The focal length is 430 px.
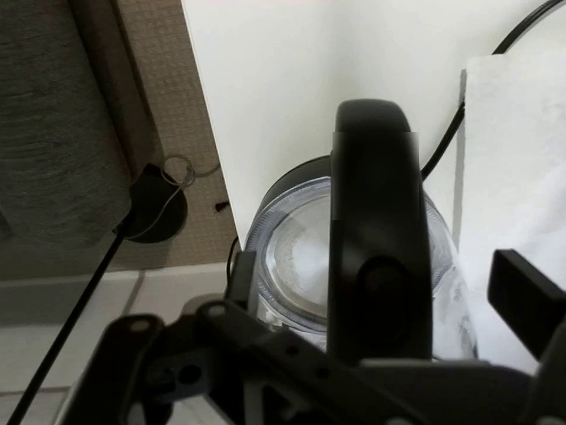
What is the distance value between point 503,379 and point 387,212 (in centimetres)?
8.5

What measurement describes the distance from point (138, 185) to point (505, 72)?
3.986 feet

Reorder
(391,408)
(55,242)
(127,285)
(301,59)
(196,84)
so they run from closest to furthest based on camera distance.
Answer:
(391,408) < (301,59) < (55,242) < (196,84) < (127,285)

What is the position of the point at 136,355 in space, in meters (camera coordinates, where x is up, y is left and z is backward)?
(-0.032, 0.033, -0.097)

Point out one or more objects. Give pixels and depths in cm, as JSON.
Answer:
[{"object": "black handle", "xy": [378, 195], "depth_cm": 17.0}]

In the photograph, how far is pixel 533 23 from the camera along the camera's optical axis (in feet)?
0.897

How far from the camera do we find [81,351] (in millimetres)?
1448

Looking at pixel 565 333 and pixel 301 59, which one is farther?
pixel 301 59

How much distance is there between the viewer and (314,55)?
0.974 feet

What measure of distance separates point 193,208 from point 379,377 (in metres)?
1.472

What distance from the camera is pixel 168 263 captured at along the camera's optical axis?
1.688m

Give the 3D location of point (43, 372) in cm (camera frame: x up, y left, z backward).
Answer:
(-31.9, 47.7, -87.4)

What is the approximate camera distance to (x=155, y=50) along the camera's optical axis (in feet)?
3.685

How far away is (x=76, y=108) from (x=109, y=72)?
223mm

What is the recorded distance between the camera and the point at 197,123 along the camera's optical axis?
126.5 cm

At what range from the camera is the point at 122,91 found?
1.001 m

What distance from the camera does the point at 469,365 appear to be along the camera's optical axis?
96 millimetres

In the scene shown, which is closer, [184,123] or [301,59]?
[301,59]
